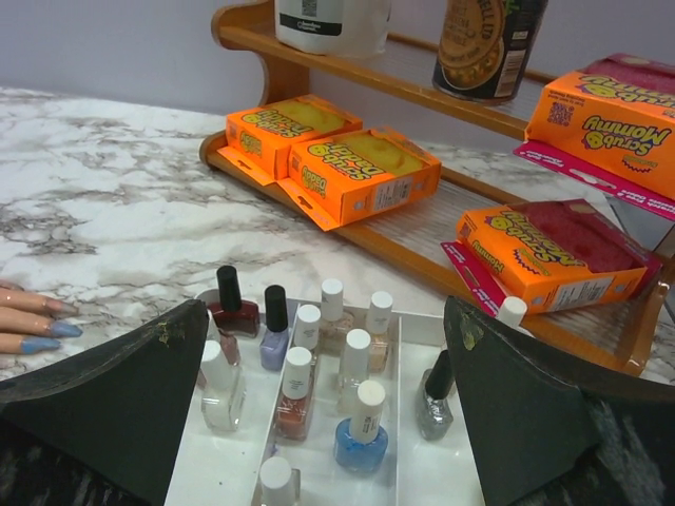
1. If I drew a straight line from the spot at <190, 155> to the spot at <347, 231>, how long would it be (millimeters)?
roughly 267 mm
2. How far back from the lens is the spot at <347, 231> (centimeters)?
roughly 41.4 cm
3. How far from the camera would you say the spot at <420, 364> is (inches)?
roughly 13.0 in
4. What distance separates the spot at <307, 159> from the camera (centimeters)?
roughly 43.0 cm
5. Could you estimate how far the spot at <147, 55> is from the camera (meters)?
roughly 0.609 m
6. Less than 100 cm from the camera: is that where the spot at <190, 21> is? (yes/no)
yes
